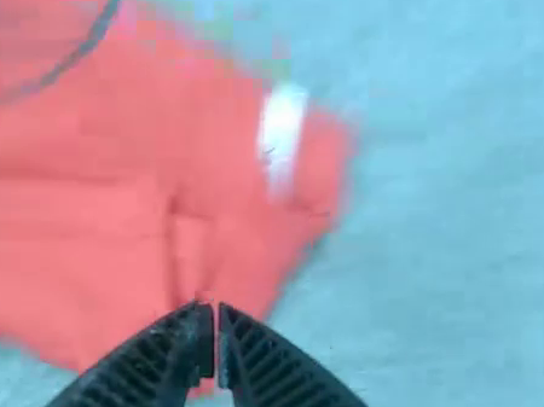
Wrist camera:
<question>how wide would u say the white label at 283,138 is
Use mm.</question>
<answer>18</answer>
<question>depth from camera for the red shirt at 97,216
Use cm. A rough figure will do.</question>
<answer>22</answer>
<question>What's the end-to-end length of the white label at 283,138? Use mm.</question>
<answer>42</answer>
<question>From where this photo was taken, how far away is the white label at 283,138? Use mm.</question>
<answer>231</answer>
